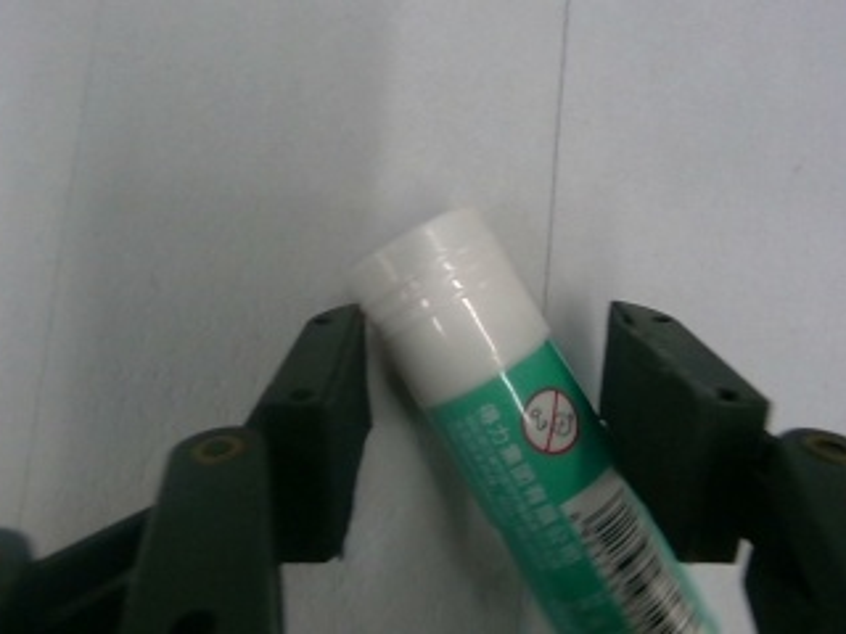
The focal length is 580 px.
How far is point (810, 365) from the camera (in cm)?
11.9
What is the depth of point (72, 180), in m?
0.107
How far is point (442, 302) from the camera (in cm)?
8.8
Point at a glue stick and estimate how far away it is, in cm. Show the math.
Location: (511, 408)
Edge pixels: (468, 484), (594, 412)
Size in pixels = √((594 - 468)² + (484 - 412)²) = 145 px
Physical size ≈ 2.4 cm
Distance = focal length · physical size / size in pixels = 580 · 2.4 / 145 = 9.6 cm
